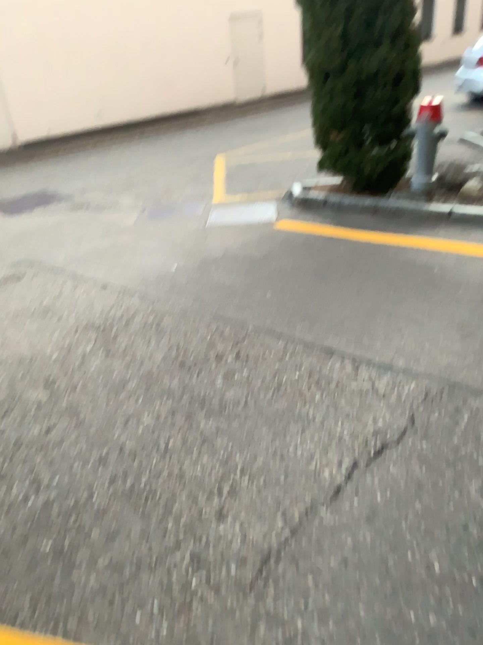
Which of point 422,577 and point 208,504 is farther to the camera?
point 208,504

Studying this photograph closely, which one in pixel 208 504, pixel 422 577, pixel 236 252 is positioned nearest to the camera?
pixel 422 577

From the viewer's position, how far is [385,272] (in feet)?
12.6

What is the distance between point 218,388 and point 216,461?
54cm

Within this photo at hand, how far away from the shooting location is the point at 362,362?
2.78 metres

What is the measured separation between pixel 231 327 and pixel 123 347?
68 centimetres

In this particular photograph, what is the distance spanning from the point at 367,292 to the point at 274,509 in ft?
6.45

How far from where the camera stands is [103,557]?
187 cm

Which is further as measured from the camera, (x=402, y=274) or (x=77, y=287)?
(x=77, y=287)

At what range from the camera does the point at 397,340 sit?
116 inches

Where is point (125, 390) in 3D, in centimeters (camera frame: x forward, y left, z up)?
(281, 61, -40)

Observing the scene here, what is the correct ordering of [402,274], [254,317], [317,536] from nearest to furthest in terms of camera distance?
[317,536], [254,317], [402,274]

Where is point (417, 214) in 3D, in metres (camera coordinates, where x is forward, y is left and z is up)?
(4.84, -1.61, 0.92)

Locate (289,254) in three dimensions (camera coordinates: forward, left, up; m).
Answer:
(4.42, -0.41, 0.51)

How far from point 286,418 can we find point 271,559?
75 centimetres

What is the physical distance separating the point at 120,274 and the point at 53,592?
2.99 metres

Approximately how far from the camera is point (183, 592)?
5.63ft

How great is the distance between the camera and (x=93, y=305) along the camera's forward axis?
394 centimetres

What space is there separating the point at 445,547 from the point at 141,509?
3.61 feet

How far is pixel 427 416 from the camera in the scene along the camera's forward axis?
231 centimetres

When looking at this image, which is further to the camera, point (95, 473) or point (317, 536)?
point (95, 473)

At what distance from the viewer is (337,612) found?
1585 mm

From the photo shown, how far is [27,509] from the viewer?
2.13 meters
